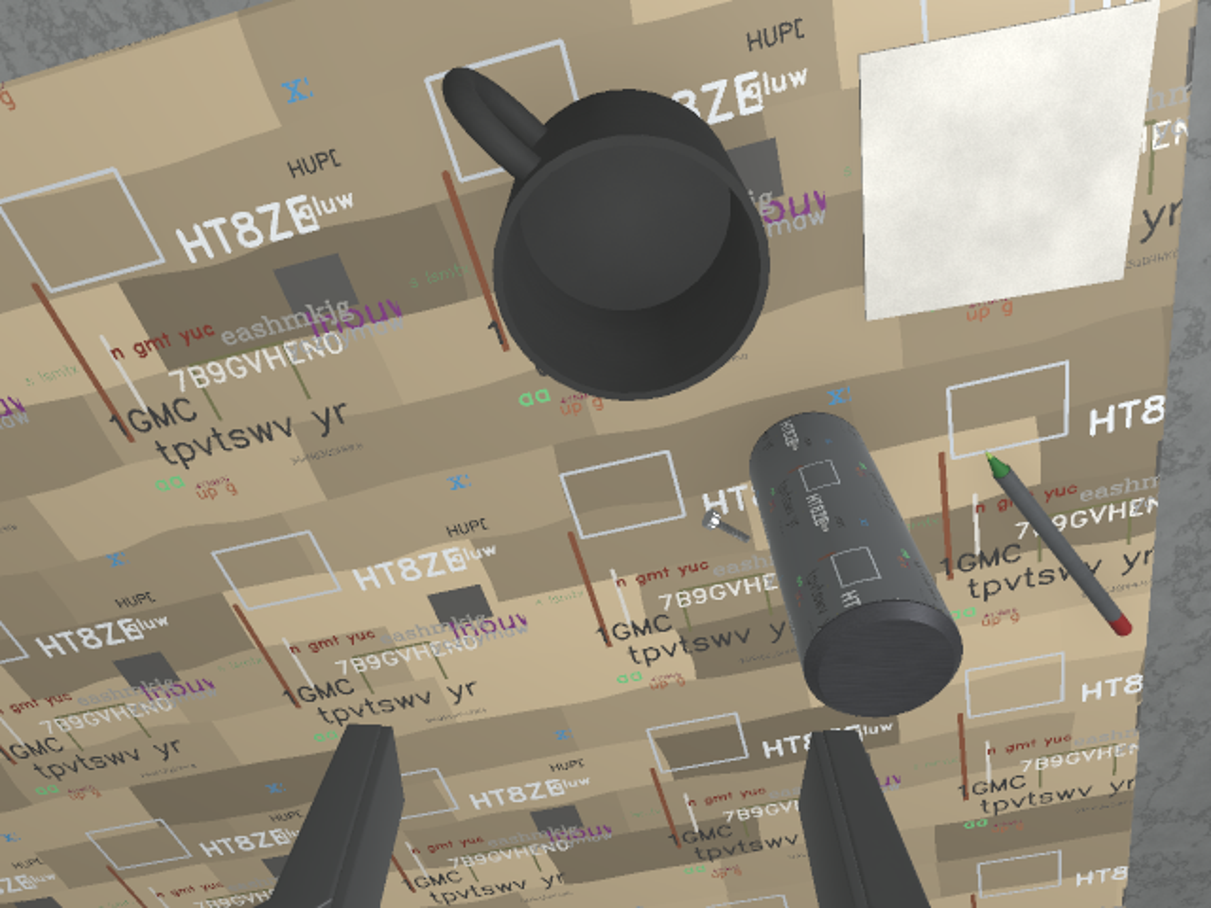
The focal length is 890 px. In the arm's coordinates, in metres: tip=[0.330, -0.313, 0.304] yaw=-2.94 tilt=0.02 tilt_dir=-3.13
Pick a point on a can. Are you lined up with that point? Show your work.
Can: at (850, 572)
Where the gripper would land: (597, 174)
Offset right in the picture: about 0.086 m
Offset up in the picture: about -0.105 m
Picture right, in the arm's axes = (cos(yaw), sin(yaw)) = (cos(-2.94), sin(-2.94)) = (-0.980, -0.200)
Picture up, in the arm's axes = (-sin(yaw), cos(yaw)) = (0.200, -0.980)
Move = offset right * picture right + offset up * picture up = 0.086 * (-0.980, -0.200) + (-0.105) * (0.200, -0.980) = (-0.105, 0.086) m
Target = tip + move = (0.330, -0.313) + (-0.105, 0.086) = (0.225, -0.227) m
Length of the move = sqrt((-0.105)^2 + 0.086^2) = 0.136 m
Lined up (within 0.02 m)? 0.136 >= 0.02, so no
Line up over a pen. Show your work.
Pen: at (1058, 545)
Where the gripper would land: (597, 174)
Offset right in the picture: about 0.221 m
Offset up in the picture: about -0.173 m
Picture right, in the arm's axes = (cos(yaw), sin(yaw)) = (cos(-2.94), sin(-2.94)) = (-0.980, -0.200)
Picture up, in the arm's axes = (-sin(yaw), cos(yaw)) = (0.200, -0.980)
Move = offset right * picture right + offset up * picture up = 0.221 * (-0.980, -0.200) + (-0.173) * (0.200, -0.980) = (-0.251, 0.125) m
Target = tip + move = (0.330, -0.313) + (-0.251, 0.125) = (0.079, -0.188) m
Length of the move = sqrt((-0.251)^2 + 0.125^2) = 0.280 m
Already lined up (within 0.02 m)? 0.280 >= 0.02, so no
